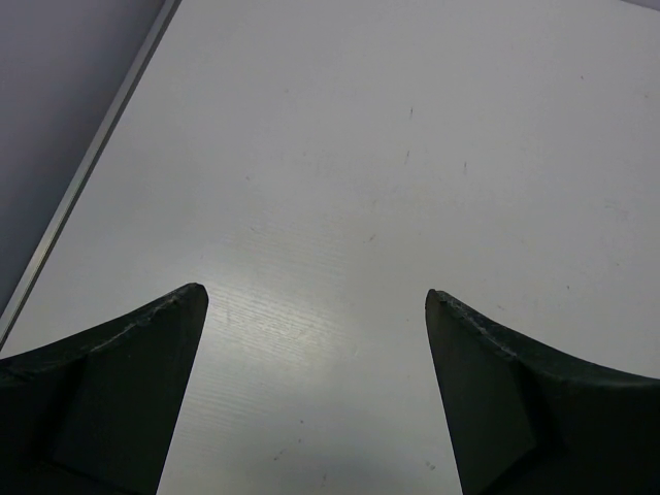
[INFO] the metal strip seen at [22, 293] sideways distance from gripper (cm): 27.8 to the left
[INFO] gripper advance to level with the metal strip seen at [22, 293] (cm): 11.9
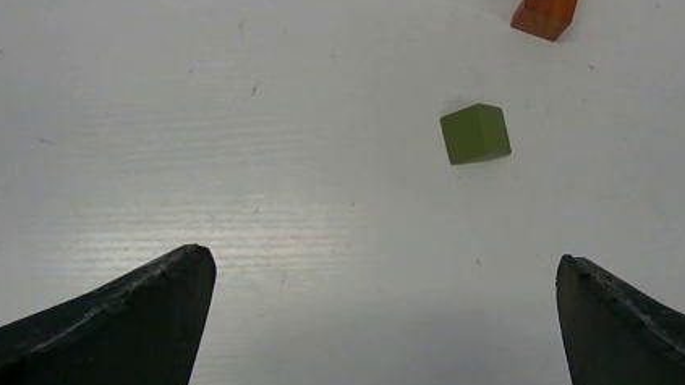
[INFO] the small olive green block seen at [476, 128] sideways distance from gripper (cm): 4.5 to the right
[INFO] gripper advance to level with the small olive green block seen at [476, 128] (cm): 17.9
